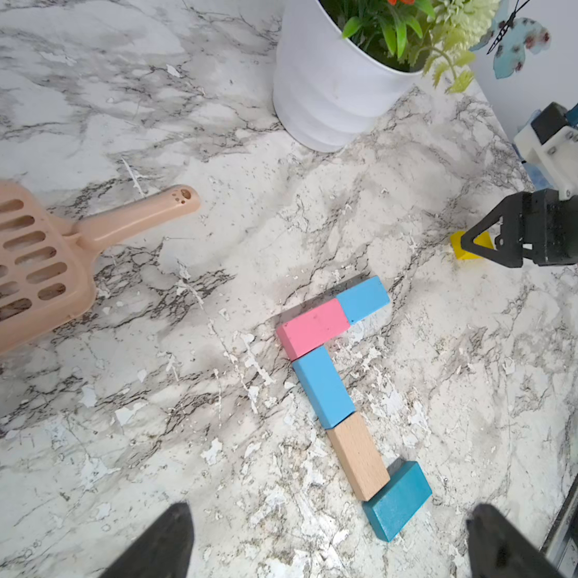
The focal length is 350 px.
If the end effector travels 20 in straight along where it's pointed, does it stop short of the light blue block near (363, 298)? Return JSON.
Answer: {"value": false}
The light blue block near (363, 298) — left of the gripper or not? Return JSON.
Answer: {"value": false}
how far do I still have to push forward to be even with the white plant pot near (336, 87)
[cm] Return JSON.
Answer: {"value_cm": 27.9}
